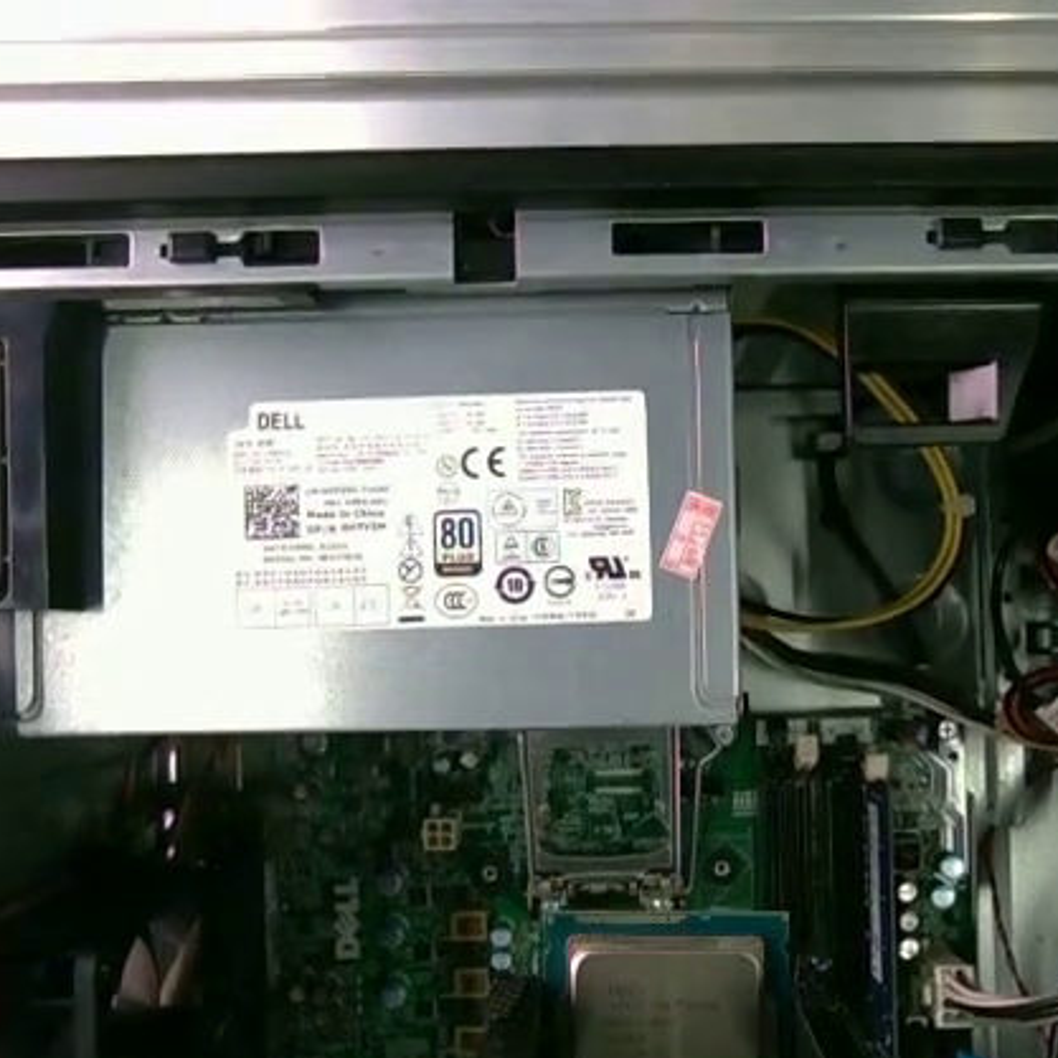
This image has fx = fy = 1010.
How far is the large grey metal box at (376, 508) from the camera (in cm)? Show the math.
Actual span: about 7.8 cm
Edge pixels: (372, 304), (381, 728)
Span in pixels = sqrt((381 - 372)^2 + (728 - 304)^2) = 424 px
Distance from the camera = focal length * actual span / span in pixels = 1010 * 7.8 / 424 = 18.6 cm
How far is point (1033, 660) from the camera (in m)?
0.33
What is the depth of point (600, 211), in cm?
17.6
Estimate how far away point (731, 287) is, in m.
0.18
